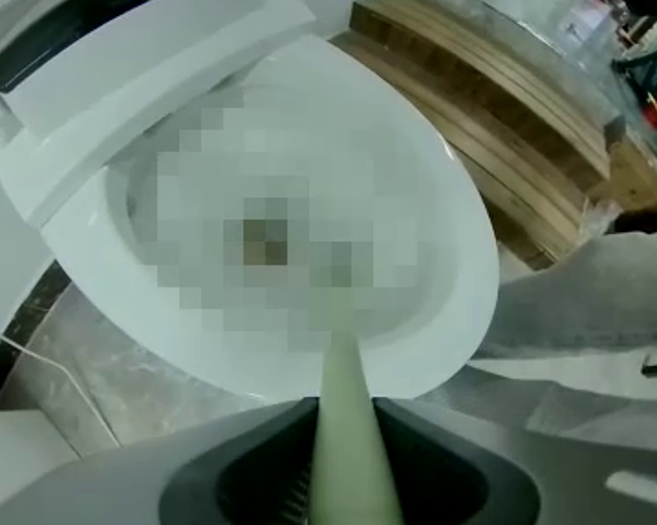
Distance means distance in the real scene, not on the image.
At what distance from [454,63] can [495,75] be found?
0.131 meters

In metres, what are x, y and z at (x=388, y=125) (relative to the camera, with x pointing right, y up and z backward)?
(0.069, 0.160, -0.299)

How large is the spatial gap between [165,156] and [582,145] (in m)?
1.105

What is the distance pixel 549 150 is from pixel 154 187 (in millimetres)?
1041

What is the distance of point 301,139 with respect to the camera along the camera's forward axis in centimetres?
39.6

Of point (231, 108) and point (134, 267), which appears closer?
point (134, 267)

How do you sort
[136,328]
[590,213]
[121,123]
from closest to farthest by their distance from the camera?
1. [136,328]
2. [121,123]
3. [590,213]

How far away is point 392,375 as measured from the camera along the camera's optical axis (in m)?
0.205

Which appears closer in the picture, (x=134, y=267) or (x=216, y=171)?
(x=134, y=267)

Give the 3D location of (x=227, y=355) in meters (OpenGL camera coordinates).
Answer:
(-0.074, -0.068, -0.191)

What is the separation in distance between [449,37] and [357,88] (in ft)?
2.425

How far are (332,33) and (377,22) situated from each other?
0.154 m

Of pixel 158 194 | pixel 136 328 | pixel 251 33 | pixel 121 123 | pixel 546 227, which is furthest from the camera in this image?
pixel 546 227

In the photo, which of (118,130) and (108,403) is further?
(108,403)

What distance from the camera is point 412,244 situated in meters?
0.324

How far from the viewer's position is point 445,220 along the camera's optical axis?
0.270 metres

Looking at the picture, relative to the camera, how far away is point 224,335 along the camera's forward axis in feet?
0.641

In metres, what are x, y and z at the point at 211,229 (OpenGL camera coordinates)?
(-0.176, 0.050, -0.398)

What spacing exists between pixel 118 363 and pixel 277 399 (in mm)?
570

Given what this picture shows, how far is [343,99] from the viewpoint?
317 millimetres

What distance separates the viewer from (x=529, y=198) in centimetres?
66.8

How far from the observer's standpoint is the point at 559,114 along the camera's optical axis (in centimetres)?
67.6

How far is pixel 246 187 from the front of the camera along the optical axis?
431 millimetres
